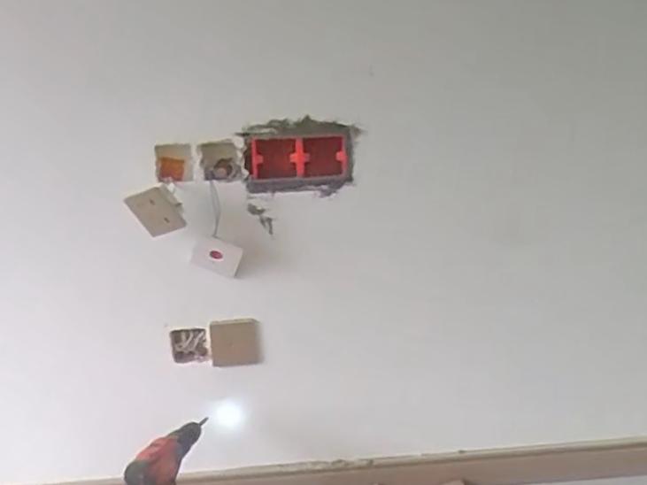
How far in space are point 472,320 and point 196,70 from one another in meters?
0.74

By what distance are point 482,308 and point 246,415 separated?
53.2 centimetres

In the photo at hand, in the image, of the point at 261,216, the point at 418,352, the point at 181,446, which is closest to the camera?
the point at 181,446

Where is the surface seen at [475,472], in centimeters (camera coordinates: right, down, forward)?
(30.4, 45.8, 120.0)

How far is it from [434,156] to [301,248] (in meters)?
0.30

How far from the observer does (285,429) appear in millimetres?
1200

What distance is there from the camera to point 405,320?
1298 mm

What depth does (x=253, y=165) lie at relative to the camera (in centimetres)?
115.6

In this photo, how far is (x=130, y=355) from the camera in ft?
3.95

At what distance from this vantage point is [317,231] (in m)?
1.14

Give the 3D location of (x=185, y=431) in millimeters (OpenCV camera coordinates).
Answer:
(-241, 330, 1050)

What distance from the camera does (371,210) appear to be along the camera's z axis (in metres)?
1.12

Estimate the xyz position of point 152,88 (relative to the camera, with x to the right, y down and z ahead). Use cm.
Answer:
(-29.2, -26.4, 102.8)

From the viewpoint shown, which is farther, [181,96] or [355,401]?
[355,401]

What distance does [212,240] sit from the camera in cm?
111.8

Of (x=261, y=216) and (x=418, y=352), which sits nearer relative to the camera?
(x=261, y=216)

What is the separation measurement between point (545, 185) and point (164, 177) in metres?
0.71

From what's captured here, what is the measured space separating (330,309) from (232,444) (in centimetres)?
33.3

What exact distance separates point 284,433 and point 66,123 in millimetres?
714

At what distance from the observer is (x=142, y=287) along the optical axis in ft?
3.87

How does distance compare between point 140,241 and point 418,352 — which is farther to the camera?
point 418,352

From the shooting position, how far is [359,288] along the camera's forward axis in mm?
1182

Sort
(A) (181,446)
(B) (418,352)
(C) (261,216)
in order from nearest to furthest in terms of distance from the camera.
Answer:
(A) (181,446) < (C) (261,216) < (B) (418,352)
